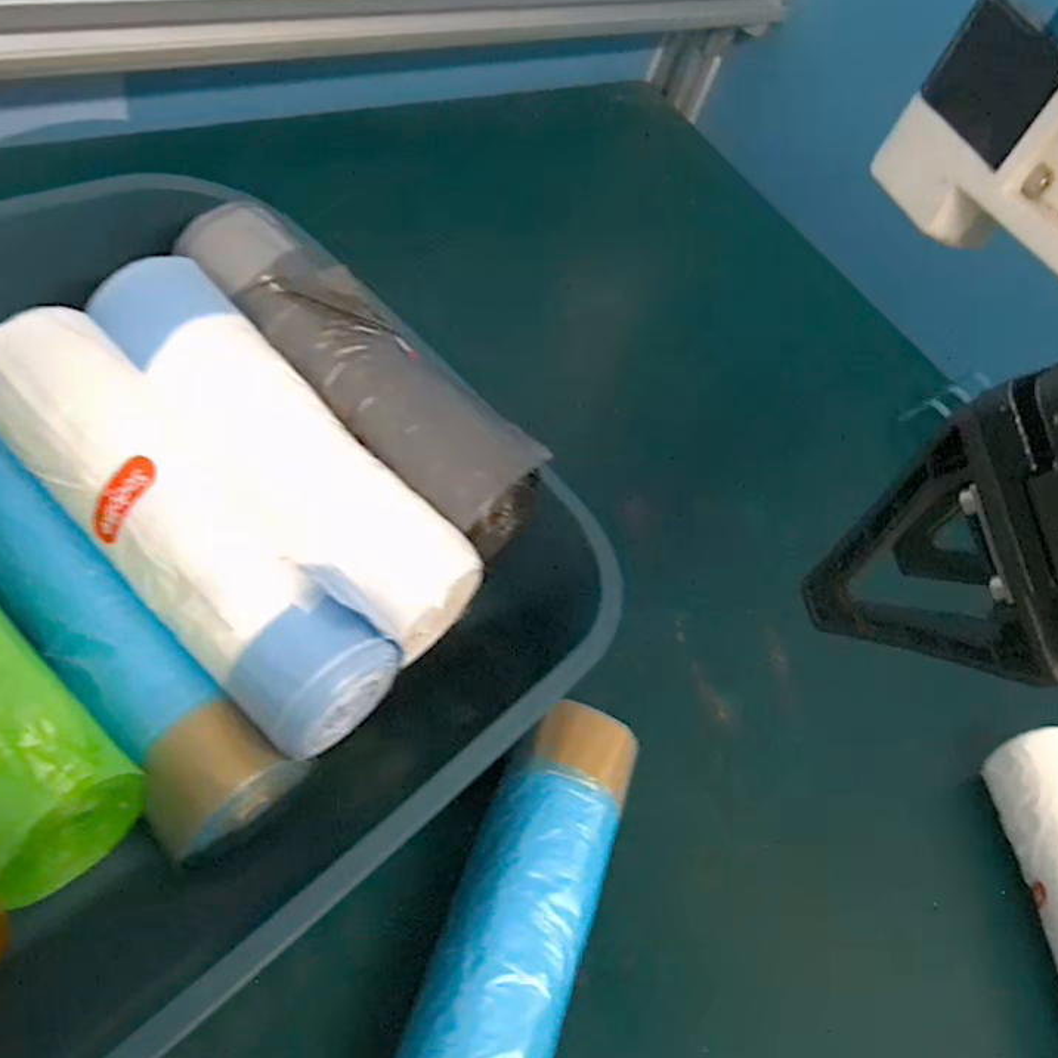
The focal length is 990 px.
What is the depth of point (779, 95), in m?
0.682
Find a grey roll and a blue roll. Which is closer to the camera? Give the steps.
Grey roll: pixel (417, 417), depth ≈ 32.9 cm
Blue roll: pixel (219, 775), depth ≈ 28.3 cm
Compare the depths: 28.3 < 32.9
Closer to the camera: blue roll
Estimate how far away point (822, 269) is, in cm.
65.2
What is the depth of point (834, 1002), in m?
0.372
